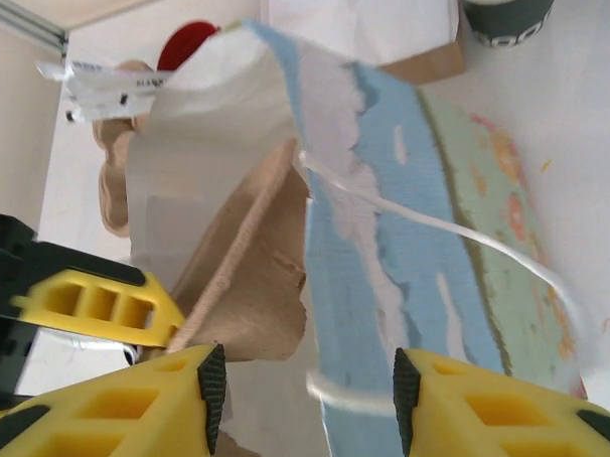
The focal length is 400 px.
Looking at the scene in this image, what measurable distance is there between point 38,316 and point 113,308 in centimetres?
2.4

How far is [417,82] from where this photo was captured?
1.295 feet

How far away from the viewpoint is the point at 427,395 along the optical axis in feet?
0.237

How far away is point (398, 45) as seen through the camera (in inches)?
14.53

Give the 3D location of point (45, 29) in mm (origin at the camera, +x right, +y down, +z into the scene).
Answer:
(-512, -393, 768)

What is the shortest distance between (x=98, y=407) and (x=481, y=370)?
7.1 centimetres

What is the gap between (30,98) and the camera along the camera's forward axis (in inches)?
30.39

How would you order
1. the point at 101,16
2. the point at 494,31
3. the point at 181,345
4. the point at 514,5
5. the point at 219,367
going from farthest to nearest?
1. the point at 101,16
2. the point at 494,31
3. the point at 514,5
4. the point at 181,345
5. the point at 219,367

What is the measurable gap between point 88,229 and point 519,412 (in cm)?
69.7

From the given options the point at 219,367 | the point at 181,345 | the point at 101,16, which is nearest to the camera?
the point at 219,367

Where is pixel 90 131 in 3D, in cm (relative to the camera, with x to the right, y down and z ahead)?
(-37.0, -16.7, 67.3)

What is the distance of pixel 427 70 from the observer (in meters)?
0.375

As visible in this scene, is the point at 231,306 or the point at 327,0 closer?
the point at 231,306

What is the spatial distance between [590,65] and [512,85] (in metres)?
0.059

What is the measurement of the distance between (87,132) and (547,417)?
76.9 centimetres

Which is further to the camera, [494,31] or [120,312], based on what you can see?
[494,31]

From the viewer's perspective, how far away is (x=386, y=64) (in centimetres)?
37.0

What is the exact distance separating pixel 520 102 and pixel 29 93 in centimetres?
86.3

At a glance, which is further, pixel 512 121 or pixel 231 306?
pixel 512 121

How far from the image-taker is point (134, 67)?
1.549 ft

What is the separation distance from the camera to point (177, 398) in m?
0.067

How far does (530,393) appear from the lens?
2.73 inches

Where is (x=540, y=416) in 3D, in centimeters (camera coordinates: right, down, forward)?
(3.8, 3.0, 6.3)
